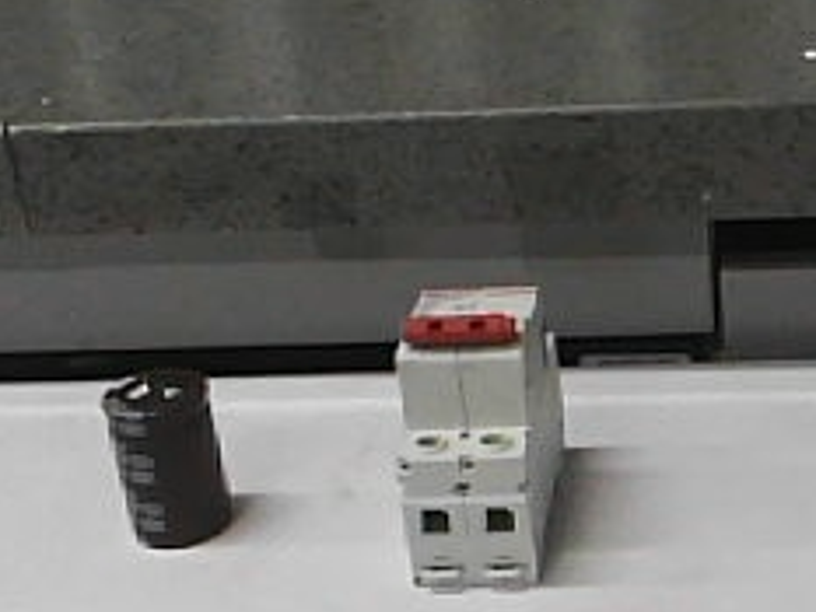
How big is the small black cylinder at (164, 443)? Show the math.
Physical size: about 5.1 cm
Edge pixels: (149, 371), (186, 542)
Size in the image = sqrt((186 - 149)^2 + (542 - 371)^2) = 175 px
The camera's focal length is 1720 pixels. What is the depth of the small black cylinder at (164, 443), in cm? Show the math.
Distance from the camera = focal length * physical size / size in the image = 1720 * 5.1 / 175 = 50.1 cm
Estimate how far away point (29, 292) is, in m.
0.61
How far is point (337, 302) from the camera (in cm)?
59.5
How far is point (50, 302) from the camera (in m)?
0.61
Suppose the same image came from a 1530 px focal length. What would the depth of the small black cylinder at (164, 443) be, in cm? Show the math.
Distance from the camera = focal length * physical size / size in the image = 1530 * 5.1 / 175 = 44.6 cm
